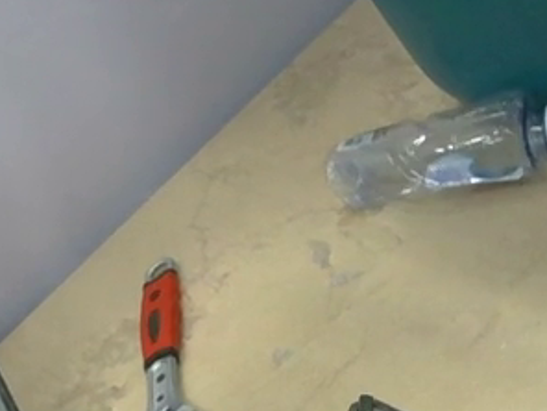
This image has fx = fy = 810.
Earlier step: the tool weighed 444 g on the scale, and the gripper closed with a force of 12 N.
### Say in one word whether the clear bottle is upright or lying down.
Lying

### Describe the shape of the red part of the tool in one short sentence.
The red part is long and narrow.

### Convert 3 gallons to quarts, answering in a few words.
12 quarts

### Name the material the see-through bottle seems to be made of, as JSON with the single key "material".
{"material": "plastic"}

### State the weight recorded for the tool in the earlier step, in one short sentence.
The tool weighed 444 g.

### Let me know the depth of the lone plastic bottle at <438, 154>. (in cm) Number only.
53.8

